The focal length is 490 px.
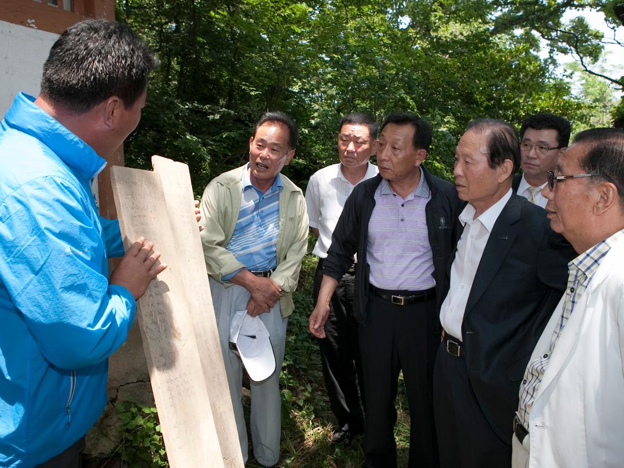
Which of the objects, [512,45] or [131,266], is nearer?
[131,266]

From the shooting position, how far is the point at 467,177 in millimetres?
2535

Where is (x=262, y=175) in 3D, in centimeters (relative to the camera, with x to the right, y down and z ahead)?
(-32, -38, 319)

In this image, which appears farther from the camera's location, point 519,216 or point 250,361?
point 250,361

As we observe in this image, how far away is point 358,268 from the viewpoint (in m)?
3.17

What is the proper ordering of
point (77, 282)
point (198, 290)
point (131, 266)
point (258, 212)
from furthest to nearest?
1. point (258, 212)
2. point (198, 290)
3. point (131, 266)
4. point (77, 282)

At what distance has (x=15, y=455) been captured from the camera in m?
1.45

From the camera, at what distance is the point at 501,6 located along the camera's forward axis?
1139cm

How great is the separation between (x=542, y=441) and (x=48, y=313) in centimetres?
157

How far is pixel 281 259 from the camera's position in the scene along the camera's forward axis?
10.9 ft

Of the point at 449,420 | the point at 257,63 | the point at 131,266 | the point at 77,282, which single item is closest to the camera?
the point at 77,282

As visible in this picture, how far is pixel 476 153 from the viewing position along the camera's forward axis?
8.30 feet

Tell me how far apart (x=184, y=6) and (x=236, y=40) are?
3.57 feet

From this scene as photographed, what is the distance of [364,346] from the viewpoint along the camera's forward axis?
3182 millimetres

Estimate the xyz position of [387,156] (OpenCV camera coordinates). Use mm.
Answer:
(479, -493, 3119)

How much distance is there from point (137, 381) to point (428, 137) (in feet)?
8.59

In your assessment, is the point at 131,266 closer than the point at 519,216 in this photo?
Yes

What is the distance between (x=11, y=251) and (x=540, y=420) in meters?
1.70

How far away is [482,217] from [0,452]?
2182 millimetres

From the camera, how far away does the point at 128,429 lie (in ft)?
10.4

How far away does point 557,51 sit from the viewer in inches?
557

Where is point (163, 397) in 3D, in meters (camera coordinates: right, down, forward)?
(-0.50, 0.55, 1.68)

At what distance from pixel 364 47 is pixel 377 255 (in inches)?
167
